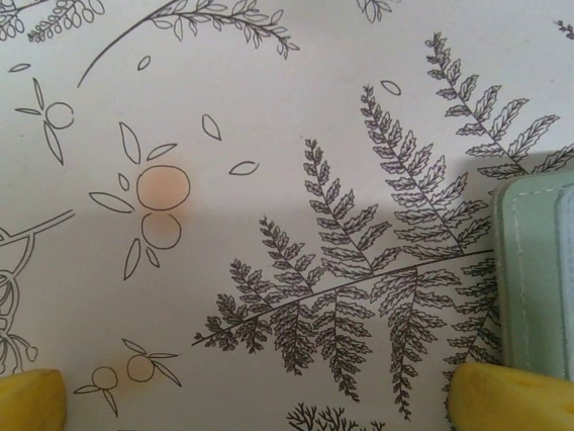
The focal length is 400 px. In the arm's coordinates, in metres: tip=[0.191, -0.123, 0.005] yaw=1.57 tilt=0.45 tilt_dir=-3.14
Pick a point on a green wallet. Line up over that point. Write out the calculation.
Green wallet: at (532, 205)
Where the gripper would land: (261, 381)
Offset right in the image ~ 0.062 m
Offset up in the image ~ 0.041 m
Image right, in the arm's axes = (cos(yaw), sin(yaw)) = (cos(1.57), sin(1.57)) = (0.001, 1.000)
Image up, in the arm's axes = (-sin(yaw), cos(yaw)) = (-1.000, 0.001)
Move = offset right * image right + offset up * image up = 0.062 * (0.001, 1.000) + 0.041 * (-1.000, 0.001) = (-0.041, 0.062) m
Target = tip + move = (0.191, -0.123) + (-0.041, 0.062) = (0.150, -0.061) m
Length of the move = sqrt((-0.041)**2 + 0.062**2) = 0.074 m
Lined up already (within 0.02 m)? 0.074 >= 0.02, so no
